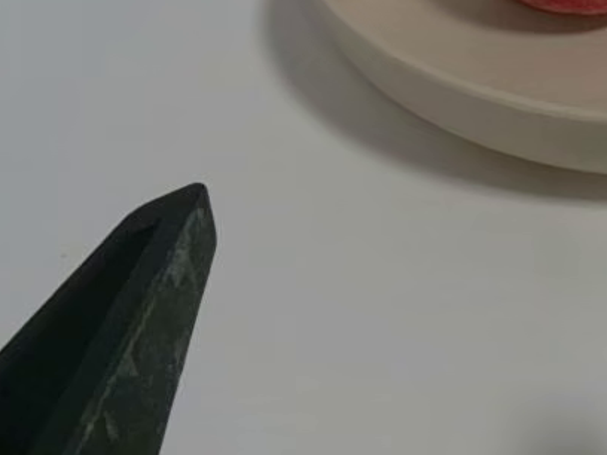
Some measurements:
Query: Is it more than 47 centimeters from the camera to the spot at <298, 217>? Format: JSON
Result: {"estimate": false}
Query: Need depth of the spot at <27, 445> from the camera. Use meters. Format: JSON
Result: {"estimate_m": 0.086}
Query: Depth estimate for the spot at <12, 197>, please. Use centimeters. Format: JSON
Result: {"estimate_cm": 28.3}
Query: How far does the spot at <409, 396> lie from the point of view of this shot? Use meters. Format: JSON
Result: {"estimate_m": 0.215}
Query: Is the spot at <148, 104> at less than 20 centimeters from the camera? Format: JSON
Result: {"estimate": false}
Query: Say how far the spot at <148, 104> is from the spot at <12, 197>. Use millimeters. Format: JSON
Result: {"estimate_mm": 48}
